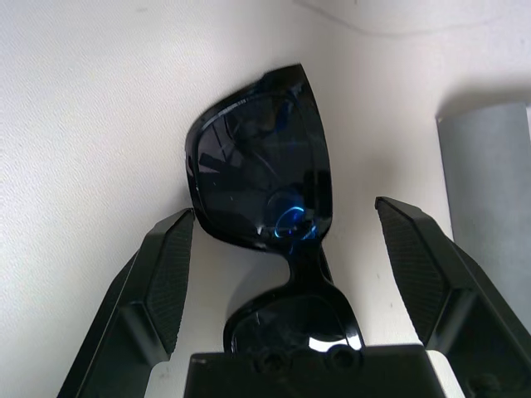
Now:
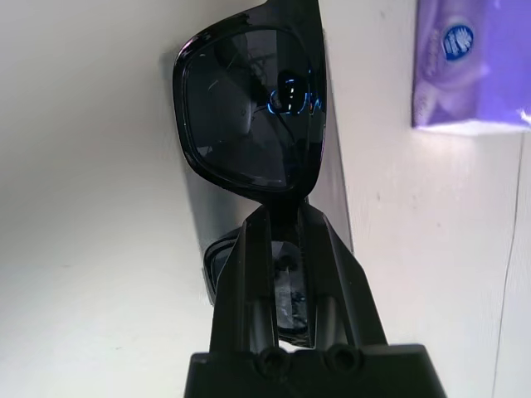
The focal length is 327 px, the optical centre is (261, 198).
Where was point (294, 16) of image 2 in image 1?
moved
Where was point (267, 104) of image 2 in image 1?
moved
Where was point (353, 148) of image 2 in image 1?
out of view
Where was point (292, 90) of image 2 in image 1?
moved
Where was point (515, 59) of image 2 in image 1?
out of view
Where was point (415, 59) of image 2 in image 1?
out of view
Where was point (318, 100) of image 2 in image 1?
moved
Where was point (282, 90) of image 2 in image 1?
moved
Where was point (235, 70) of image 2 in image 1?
moved
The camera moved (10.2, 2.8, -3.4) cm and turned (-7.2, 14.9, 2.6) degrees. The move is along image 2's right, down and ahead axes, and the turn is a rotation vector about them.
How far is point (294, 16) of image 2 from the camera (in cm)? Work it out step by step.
Match in image 1: it moved, so can't triangulate
Depth by eye: about 11.0 cm
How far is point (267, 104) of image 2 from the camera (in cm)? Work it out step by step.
Match in image 1: it moved, so can't triangulate
Depth by eye: about 12.0 cm
